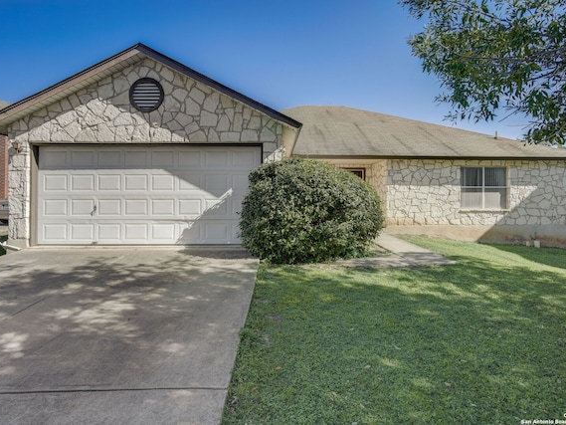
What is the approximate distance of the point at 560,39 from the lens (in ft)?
11.9

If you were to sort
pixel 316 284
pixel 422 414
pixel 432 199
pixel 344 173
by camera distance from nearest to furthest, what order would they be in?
pixel 422 414
pixel 316 284
pixel 344 173
pixel 432 199

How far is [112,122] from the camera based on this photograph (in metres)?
8.29

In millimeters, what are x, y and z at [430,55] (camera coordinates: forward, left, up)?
(4500, -1981, 2111)

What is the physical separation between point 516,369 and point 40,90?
32.6 ft

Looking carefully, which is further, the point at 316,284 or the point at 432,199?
the point at 432,199

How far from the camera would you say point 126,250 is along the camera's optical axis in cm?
837

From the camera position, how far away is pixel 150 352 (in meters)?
3.13

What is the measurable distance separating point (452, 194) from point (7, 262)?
13.0m

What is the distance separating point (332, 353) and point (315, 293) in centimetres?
187

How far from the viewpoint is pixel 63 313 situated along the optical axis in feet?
13.7

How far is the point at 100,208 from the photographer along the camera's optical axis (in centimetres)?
860

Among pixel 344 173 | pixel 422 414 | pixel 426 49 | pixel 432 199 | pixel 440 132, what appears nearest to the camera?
pixel 422 414

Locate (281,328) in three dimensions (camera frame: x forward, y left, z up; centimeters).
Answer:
(364, 2, -126)

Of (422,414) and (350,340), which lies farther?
(350,340)

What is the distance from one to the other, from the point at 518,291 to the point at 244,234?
16.4 ft

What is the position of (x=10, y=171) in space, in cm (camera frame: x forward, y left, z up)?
(827, 661, 99)

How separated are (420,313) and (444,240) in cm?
828

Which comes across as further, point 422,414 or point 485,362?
point 485,362

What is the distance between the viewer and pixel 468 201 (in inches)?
483

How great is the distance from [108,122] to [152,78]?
153 cm

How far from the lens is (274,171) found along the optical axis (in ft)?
23.5

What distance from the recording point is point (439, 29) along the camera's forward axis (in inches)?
179
